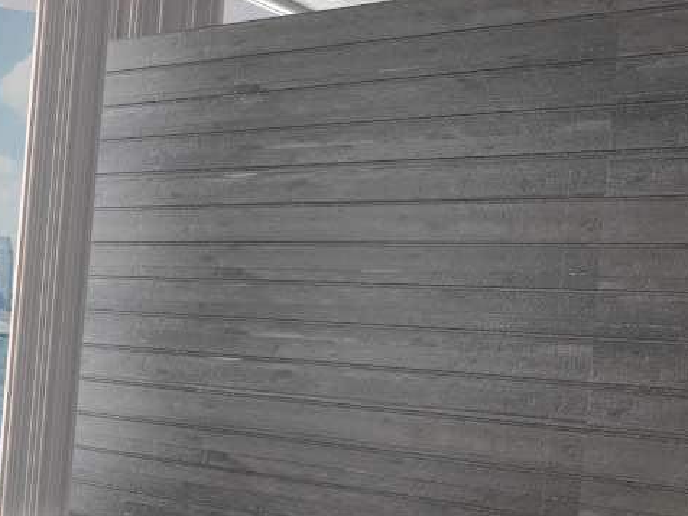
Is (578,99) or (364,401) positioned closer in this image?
(578,99)

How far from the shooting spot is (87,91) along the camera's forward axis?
209 inches

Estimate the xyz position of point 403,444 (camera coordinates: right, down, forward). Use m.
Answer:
(0.18, 0.56, 3.84)

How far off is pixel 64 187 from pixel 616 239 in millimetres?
2534

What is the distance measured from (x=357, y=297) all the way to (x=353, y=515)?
673 mm

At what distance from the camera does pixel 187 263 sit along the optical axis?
442 cm

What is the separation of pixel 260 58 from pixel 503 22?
2.93 ft

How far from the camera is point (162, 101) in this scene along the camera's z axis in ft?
15.0

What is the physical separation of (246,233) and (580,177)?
1.18m

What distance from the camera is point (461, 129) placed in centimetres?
386

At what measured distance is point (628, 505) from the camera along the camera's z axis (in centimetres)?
343

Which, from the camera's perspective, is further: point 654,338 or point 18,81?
point 18,81

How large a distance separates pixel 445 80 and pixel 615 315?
0.89 metres

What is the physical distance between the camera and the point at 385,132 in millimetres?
4019

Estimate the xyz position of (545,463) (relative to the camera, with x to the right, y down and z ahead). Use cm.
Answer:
(55, 57, 358)

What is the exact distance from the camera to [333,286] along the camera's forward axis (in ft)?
13.3

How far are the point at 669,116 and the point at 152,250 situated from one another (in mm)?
1864

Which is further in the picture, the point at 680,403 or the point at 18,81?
the point at 18,81

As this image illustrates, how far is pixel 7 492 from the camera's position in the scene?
16.3ft

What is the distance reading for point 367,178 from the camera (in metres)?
4.03

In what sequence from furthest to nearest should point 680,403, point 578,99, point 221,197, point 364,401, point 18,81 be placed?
1. point 18,81
2. point 221,197
3. point 364,401
4. point 578,99
5. point 680,403

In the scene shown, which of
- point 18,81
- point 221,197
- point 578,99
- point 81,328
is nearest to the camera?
point 578,99

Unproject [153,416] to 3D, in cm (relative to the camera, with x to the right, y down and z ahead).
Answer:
(-66, 56, 443)
